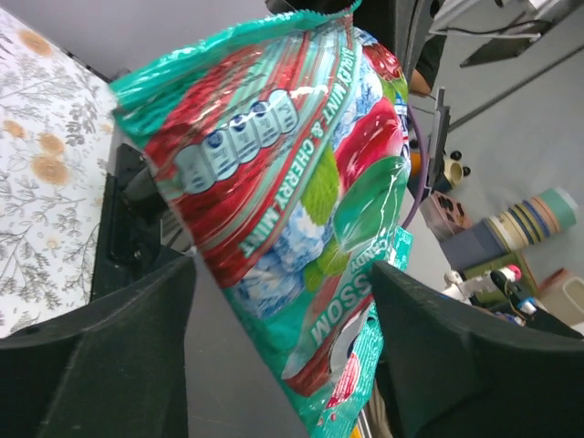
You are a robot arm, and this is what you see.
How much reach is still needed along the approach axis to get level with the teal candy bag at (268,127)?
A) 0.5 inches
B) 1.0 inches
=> A) 0.5 inches
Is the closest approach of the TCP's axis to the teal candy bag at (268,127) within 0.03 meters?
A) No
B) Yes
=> A) No
